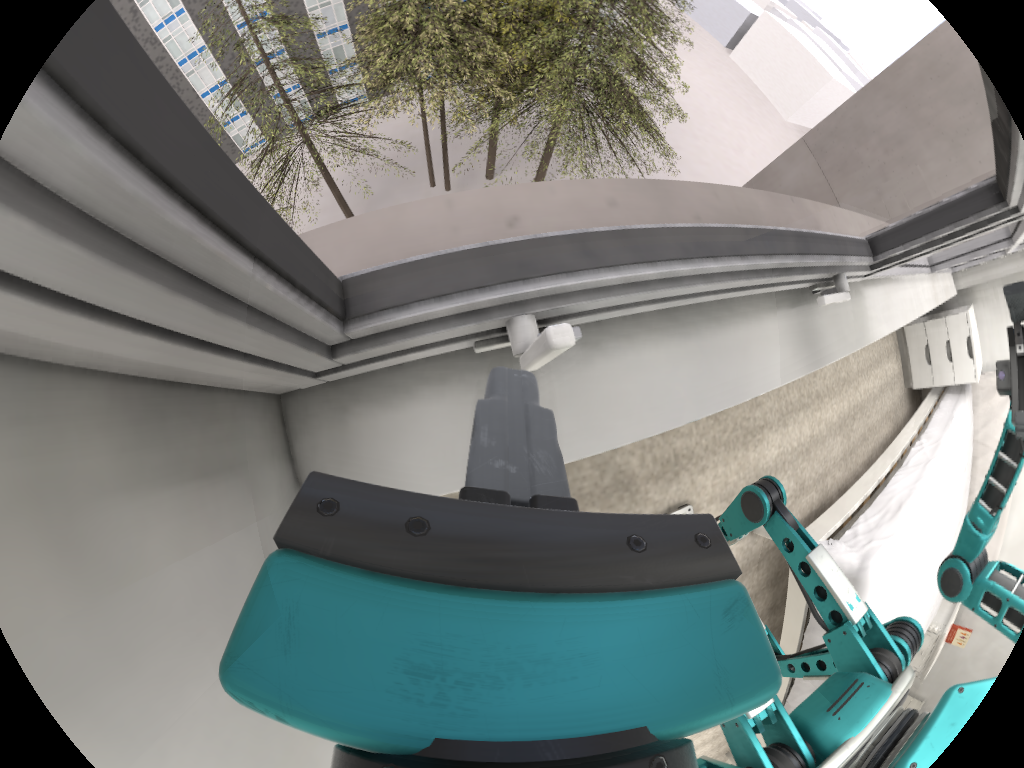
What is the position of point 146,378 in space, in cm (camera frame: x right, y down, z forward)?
(-21.0, -0.3, 11.5)

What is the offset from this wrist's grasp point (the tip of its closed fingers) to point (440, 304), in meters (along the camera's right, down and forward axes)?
(-0.043, -0.055, 0.055)

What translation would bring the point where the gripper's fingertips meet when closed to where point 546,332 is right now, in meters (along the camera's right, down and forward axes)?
(0.018, -0.029, 0.004)

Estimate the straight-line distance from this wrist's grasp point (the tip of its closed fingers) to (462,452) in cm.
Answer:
16.3

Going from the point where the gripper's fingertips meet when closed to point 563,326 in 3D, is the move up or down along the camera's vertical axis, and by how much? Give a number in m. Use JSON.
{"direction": "up", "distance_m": 0.032}

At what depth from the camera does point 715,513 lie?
828mm

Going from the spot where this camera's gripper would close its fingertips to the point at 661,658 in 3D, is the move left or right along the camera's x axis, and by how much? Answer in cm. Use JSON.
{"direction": "right", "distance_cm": 2.5}

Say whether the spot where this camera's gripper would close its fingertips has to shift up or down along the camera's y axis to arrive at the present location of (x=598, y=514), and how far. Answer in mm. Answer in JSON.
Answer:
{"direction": "down", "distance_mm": 22}

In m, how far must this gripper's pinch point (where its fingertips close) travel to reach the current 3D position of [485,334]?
0.113

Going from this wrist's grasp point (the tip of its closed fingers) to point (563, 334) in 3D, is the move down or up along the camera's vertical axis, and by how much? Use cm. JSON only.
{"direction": "up", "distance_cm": 2.8}

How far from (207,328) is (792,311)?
0.595 m

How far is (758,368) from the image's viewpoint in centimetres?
34.8

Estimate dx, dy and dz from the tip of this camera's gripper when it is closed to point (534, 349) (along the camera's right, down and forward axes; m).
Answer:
(0.014, -0.024, 0.034)

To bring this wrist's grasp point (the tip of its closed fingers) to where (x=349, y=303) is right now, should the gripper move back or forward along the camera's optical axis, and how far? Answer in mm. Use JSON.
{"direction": "forward", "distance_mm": 44}

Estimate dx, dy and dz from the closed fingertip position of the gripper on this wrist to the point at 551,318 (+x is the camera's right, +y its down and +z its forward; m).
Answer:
(0.033, -0.057, 0.110)

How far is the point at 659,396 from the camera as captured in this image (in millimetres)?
327

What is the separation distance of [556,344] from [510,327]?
0.084 metres

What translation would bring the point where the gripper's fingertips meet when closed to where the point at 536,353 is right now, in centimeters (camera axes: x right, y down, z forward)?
(1.5, -2.2, 3.2)

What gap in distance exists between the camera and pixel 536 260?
0.214 meters
